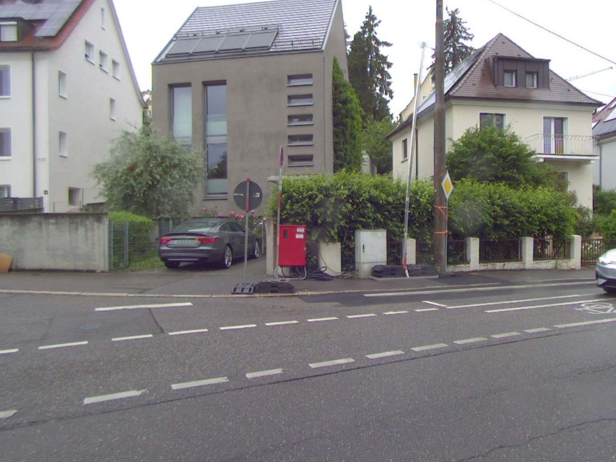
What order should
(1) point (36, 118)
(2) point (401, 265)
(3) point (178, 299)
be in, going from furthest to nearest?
1. (1) point (36, 118)
2. (2) point (401, 265)
3. (3) point (178, 299)

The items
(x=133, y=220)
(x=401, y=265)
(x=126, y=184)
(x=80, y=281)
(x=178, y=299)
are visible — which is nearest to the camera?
(x=178, y=299)

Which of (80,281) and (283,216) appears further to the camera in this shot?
(283,216)

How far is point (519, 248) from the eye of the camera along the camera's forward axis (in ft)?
46.8

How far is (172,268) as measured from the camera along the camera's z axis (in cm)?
1208

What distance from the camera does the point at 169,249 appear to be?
11.9 m

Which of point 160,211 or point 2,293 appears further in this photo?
point 160,211

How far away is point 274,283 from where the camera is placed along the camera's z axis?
29.5 ft

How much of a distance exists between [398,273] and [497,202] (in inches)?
193

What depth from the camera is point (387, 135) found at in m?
33.0

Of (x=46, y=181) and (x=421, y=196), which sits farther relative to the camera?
(x=46, y=181)

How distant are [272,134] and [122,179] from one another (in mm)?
6359

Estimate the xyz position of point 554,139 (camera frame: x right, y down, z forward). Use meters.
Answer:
(13.40, -4.79, 23.03)

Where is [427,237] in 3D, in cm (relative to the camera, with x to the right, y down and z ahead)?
(350, 16, 1259)

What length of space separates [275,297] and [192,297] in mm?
1546

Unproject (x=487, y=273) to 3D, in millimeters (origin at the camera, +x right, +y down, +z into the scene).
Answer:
(5145, 1155, 12266)

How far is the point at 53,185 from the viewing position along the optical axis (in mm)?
23111

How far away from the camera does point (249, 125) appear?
62.2 feet

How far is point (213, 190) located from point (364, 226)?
10.1 m

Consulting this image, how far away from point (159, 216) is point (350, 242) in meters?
9.76

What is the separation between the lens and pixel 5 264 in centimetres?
1219

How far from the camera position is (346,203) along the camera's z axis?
11.2 metres

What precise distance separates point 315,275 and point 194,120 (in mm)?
11628
